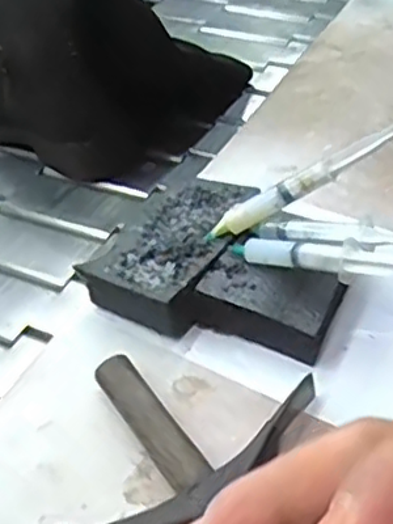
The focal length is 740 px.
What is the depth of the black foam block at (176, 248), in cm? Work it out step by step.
Endpoints: (199, 179), (131, 321)
Physical size ≈ 11.3 cm
Size in pixels = √((199 - 131)² + (321 - 179)²) = 157 px
Distance = focal length · physical size / size in pixels = 740 · 11.3 / 157 = 53.3 cm
